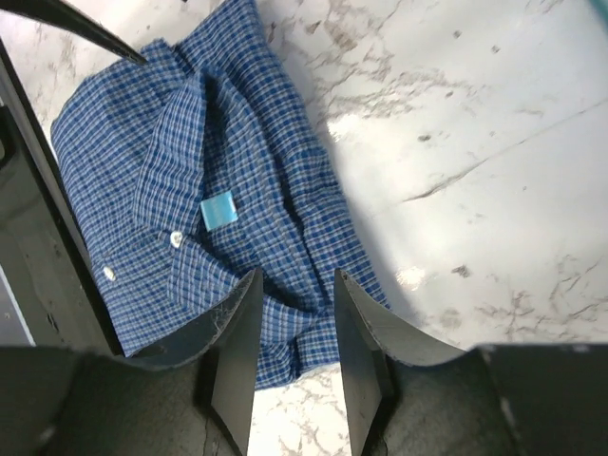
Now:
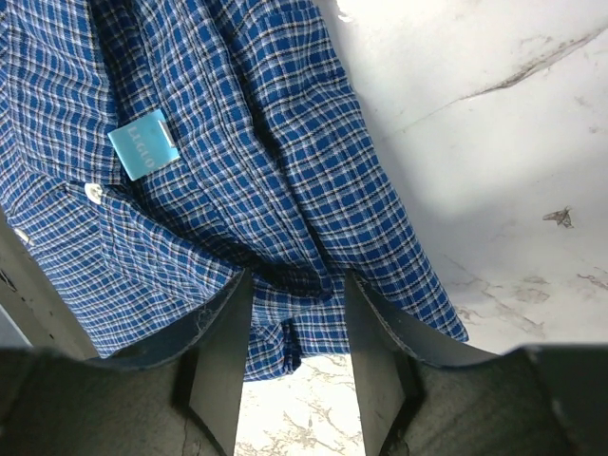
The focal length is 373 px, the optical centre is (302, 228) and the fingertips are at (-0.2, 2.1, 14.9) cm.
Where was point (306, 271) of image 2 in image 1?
[308, 298]
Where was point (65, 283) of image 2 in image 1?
[131, 310]
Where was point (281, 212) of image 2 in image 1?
[296, 253]
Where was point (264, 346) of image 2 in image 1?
[274, 361]
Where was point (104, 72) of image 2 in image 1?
[202, 167]
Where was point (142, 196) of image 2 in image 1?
[209, 243]
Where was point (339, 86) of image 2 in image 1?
[335, 190]
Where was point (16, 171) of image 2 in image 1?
[121, 226]
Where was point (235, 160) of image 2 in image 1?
[271, 221]
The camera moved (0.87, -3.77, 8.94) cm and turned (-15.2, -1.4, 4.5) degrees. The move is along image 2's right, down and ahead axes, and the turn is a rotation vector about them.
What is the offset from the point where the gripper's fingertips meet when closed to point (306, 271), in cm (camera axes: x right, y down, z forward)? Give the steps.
Match in image 1: (308, 298)
Lens distortion: small
Corrected for the turn = (308, 298) rotated by (15.2, 1.4, -4.5) degrees = (319, 197)
Disparity in y = 197 - 271 = -74 px
Pixels from centre = 197 - 228 = -31 px
Depth = (focal length * move down - pixels from centre * move ahead) / disparity = (373 * (-3.77) - (-31) * 8.94) / (-74) = (-1406.21 - (-277.14)) / (-74) = -1129.07 / (-74) = 15.3 cm
Right of the camera = (x - centre x) * depth / focal length = (306 - 302) * 15.3 / 373 = 0.2 cm
Down from the camera = (y - centre y) * depth / focal length = (271 - 228) * 15.3 / 373 = 1.8 cm
From the fingertips = (right, down, depth) - fingertips = (0.2, 1.8, 15.3) - (-0.2, 2.1, 14.9) = (0.4, -0.3, 0.4) cm
Would the fingertips close on that exact spot? yes
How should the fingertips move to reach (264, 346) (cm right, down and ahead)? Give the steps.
Match in image 1: (274, 361)
Lens distortion: small
Corrected for the turn = (274, 361) rotated by (15.2, 1.4, -4.5) degrees = (291, 258)
Disparity in y = 258 - 346 = -88 px
Pixels from centre = 258 - 228 = 30 px
Depth = (focal length * move down - pixels from centre * move ahead) / disparity = (373 * (-3.77) - 30 * 8.94) / (-88) = (-1406.21 - 268.2) / (-88) = -1674.41 / (-88) = 19.0 cm
Right of the camera = (x - centre x) * depth / focal length = (264 - 302) * 19.0 / 373 = -1.9 cm
Down from the camera = (y - centre y) * depth / focal length = (346 - 228) * 19.0 / 373 = 6.0 cm
From the fingertips = (right, down, depth) - fingertips = (-1.9, 6.0, 19.0) - (-0.2, 2.1, 14.9) = (-1.7, 3.9, 4.1) cm
Would the fingertips close on that exact spot? no
